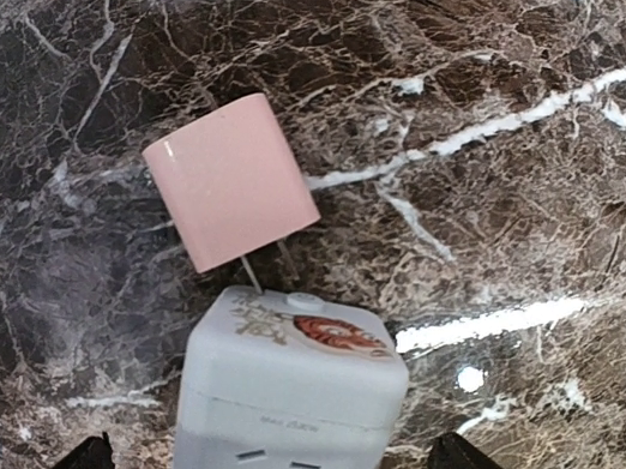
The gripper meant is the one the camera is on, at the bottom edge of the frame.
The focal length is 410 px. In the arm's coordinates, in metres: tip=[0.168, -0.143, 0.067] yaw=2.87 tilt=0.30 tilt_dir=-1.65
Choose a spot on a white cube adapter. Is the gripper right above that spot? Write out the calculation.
White cube adapter: at (295, 378)
Going straight down, the gripper lands at: (278, 459)
Offset right in the image ≈ 0.004 m
Offset up in the image ≈ 0.023 m
Image right, in the arm's axes = (cos(yaw), sin(yaw)) = (cos(2.87), sin(2.87)) = (-0.963, 0.268)
Image up, in the arm's axes = (-sin(yaw), cos(yaw)) = (-0.268, -0.963)
Move = offset right × image right + offset up × image up = 0.004 × (-0.963, 0.268) + 0.023 × (-0.268, -0.963) = (-0.010, -0.021) m
Goal = tip + move = (0.168, -0.143) + (-0.010, -0.021) = (0.158, -0.164) m
Distance to move = √((-0.010)² + (-0.021)²) = 0.023 m
Lined up (within 0.02 m)? 0.023 ≥ 0.02, so no
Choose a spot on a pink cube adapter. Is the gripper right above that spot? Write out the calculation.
Pink cube adapter: at (226, 172)
Going straight down, the gripper lands at: (278, 459)
Offset right in the image ≈ -0.015 m
Offset up in the image ≈ 0.072 m
Image right, in the arm's axes = (cos(yaw), sin(yaw)) = (cos(2.87), sin(2.87)) = (-0.963, 0.268)
Image up, in the arm's axes = (-sin(yaw), cos(yaw)) = (-0.268, -0.963)
Move = offset right × image right + offset up × image up = -0.015 × (-0.963, 0.268) + 0.072 × (-0.268, -0.963) = (-0.005, -0.073) m
Goal = tip + move = (0.168, -0.143) + (-0.005, -0.073) = (0.163, -0.216) m
Distance to move = √((-0.005)² + (-0.073)²) = 0.073 m
Lined up (within 0.02 m)? 0.073 ≥ 0.02, so no
